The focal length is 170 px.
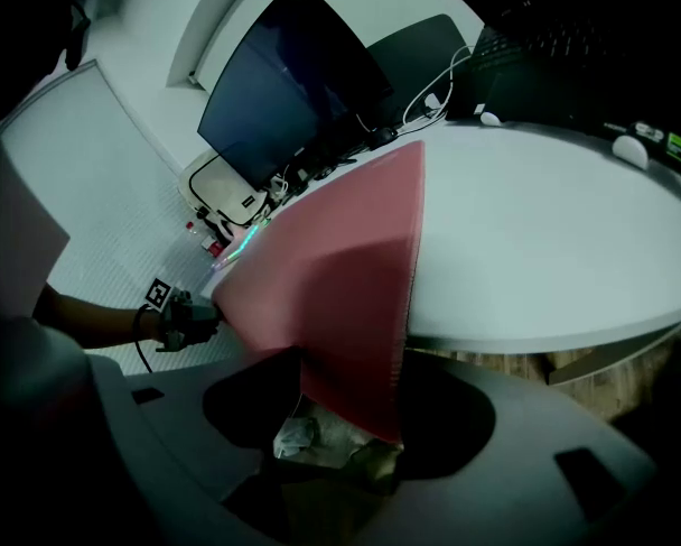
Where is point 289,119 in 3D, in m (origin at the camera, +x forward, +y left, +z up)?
(0.351, 0.142, 0.415)

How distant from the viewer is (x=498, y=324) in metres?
0.051

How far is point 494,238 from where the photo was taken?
69 millimetres

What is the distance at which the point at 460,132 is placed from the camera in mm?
157

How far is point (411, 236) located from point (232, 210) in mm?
665

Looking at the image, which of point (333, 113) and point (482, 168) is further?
point (333, 113)

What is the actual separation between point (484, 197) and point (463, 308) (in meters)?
0.082

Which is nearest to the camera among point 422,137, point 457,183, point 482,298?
point 482,298

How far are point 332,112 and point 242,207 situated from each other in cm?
46.2

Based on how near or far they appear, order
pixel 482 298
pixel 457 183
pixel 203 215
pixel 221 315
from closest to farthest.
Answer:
1. pixel 482 298
2. pixel 457 183
3. pixel 221 315
4. pixel 203 215

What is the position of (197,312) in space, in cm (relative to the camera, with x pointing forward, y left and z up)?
(28.1, 28.7, -8.1)

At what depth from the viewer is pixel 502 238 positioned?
66mm

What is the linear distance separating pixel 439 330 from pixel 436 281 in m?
0.025

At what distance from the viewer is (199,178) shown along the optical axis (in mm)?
476

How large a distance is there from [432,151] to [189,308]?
48.8 cm

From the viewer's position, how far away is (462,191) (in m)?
0.102

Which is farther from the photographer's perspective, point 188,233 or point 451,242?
point 188,233

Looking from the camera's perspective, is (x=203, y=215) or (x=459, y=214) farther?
(x=203, y=215)

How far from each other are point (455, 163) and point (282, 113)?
1.547ft

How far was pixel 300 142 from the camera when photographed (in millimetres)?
409

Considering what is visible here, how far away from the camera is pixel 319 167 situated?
21.72 inches

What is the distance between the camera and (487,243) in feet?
0.232

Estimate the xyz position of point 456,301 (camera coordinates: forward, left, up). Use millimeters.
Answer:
(68, -53, -13)
